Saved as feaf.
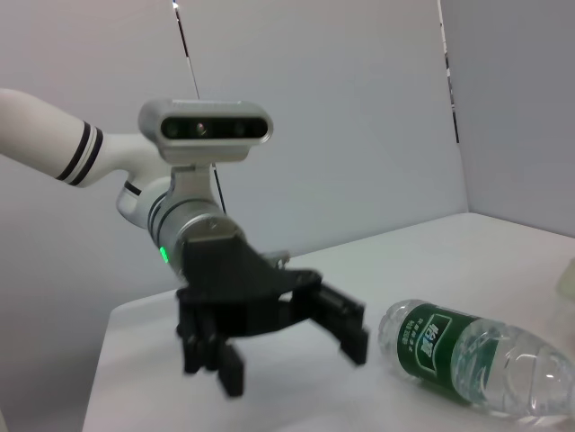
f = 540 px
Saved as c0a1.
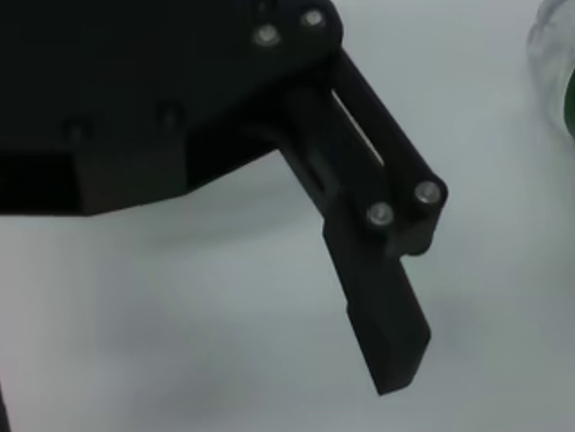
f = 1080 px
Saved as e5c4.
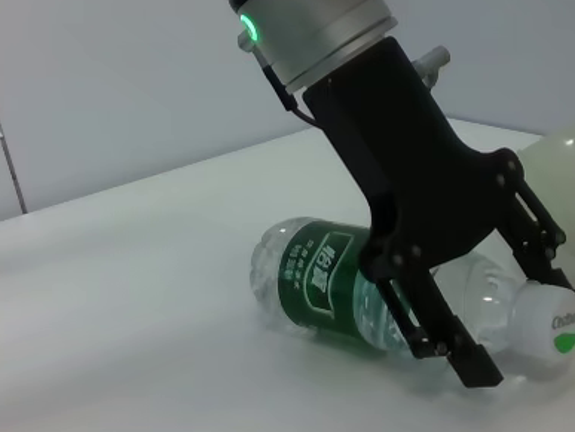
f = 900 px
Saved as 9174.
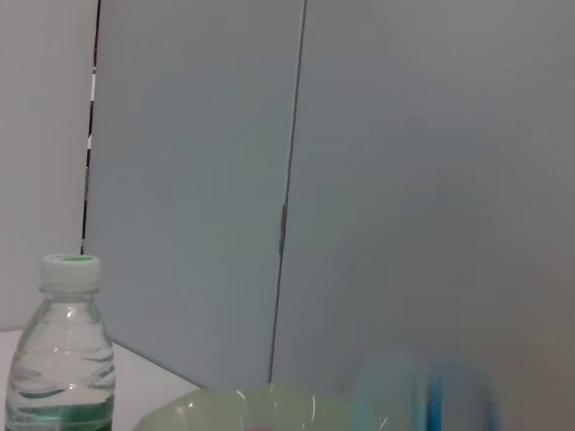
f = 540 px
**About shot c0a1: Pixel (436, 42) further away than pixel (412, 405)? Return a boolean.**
True

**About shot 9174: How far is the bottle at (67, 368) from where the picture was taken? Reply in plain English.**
Along the camera's viewing axis, the bottle at (67, 368) is 30.8 cm out.

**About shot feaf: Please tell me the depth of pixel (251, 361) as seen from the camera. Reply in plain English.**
Pixel (251, 361) lies at roughly 54.3 cm from the camera.

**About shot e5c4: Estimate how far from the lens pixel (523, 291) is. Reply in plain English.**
The depth of pixel (523, 291) is 39.6 cm.

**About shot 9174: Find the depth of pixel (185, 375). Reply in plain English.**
Pixel (185, 375) lies at roughly 63.1 cm from the camera.

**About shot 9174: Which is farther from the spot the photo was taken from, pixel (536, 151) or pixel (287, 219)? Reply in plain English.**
Depth comparison of pixel (536, 151) and pixel (287, 219): the farther is pixel (287, 219).

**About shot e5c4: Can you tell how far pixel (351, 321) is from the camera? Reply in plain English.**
Seen from the camera, pixel (351, 321) lies at a depth of 44.0 cm.

